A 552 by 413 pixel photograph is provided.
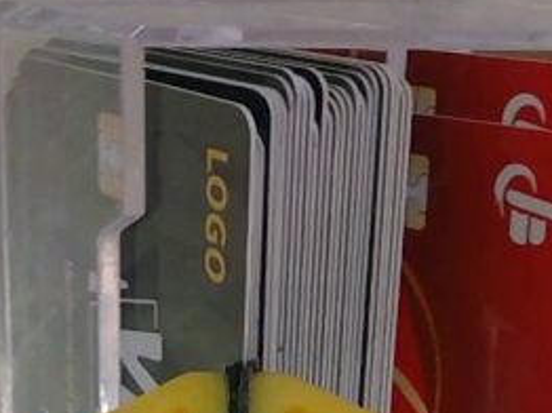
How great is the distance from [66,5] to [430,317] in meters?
0.077

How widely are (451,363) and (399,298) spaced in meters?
0.011

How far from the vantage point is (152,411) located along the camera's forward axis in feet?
0.269

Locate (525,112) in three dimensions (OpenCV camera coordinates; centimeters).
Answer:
(3.2, -1.2, 10.8)

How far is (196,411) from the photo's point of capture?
83 mm

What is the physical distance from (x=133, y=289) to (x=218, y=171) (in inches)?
0.95

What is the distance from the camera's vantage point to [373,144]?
4.01 inches

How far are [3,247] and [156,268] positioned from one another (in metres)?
0.051

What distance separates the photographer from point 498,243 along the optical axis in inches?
4.44

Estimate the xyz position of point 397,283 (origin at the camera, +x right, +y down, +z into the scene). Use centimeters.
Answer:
(1.5, 1.0, 11.0)

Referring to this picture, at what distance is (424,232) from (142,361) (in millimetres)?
42

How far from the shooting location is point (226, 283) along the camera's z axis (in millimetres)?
98

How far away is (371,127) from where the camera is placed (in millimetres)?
101

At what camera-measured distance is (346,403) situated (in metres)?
0.084

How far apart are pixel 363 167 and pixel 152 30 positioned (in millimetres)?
59

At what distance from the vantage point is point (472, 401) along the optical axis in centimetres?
11.9

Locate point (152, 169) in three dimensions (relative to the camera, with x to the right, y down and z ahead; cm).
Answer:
(-1.5, -0.5, 10.2)

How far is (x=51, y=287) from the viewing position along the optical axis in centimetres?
12.9
